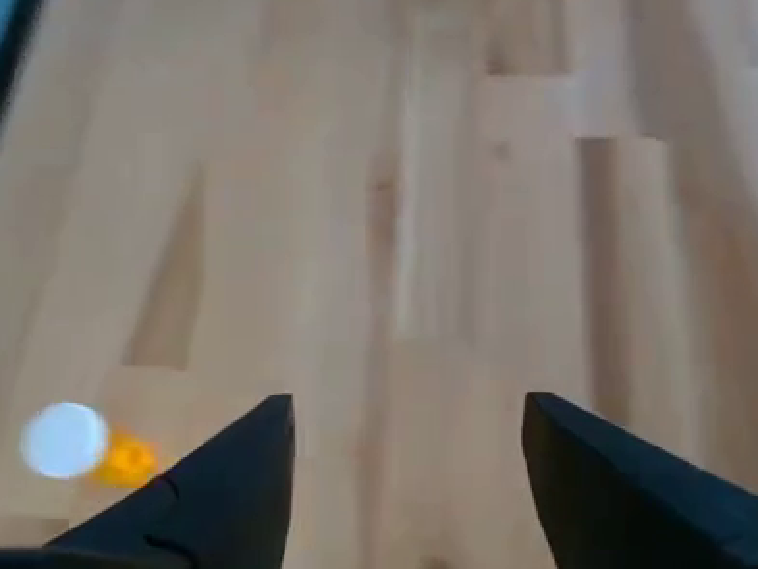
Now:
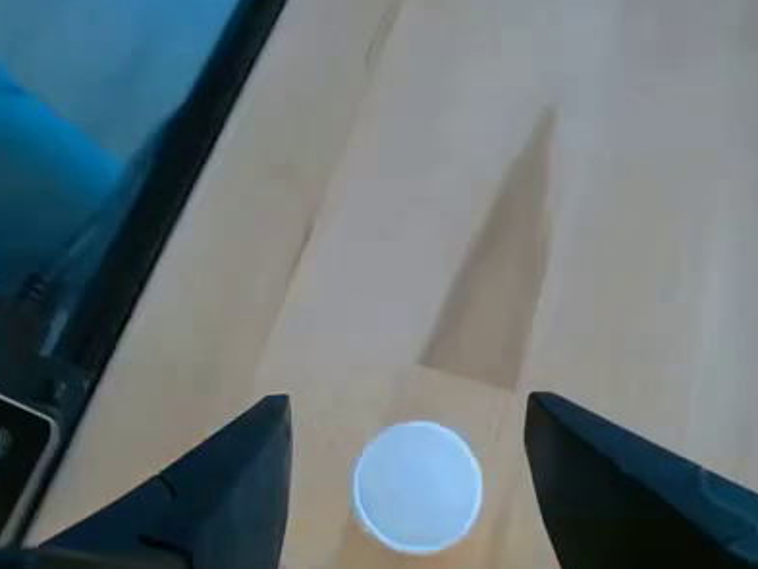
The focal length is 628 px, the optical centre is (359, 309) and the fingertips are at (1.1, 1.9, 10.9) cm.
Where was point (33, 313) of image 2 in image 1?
out of view
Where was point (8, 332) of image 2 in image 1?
out of view
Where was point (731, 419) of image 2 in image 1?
[320, 358]
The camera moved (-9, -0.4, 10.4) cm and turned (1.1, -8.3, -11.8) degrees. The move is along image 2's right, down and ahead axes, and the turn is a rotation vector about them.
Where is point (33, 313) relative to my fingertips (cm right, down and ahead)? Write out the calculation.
Match in image 1: out of view, so can't triangulate
Depth ≈ 18.8 cm
Right of the camera = (x - centre x) × depth / focal length = (33 - 359) × 18.8 / 628 = -9.8 cm
Down from the camera = (y - centre y) × depth / focal length = (313 - 309) × 18.8 / 628 = 0.1 cm
Offset = (right, down, depth) - fingertips = (-9.8, 0.1, 18.8) - (1.1, 1.9, 10.9) = (-10.9, -1.8, 7.9) cm
Between the fingers? no
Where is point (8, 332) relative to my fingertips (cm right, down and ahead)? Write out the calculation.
Match in image 1: out of view, so can't triangulate
Depth ≈ 18.0 cm
Right of the camera = (x - centre x) × depth / focal length = (8 - 359) × 18.0 / 628 = -10.1 cm
Down from the camera = (y - centre y) × depth / focal length = (332 - 309) × 18.0 / 628 = 0.7 cm
Offset = (right, down, depth) - fingertips = (-10.1, 0.7, 18.0) - (1.1, 1.9, 10.9) = (-11.2, -1.2, 7.1) cm
Between the fingers? no
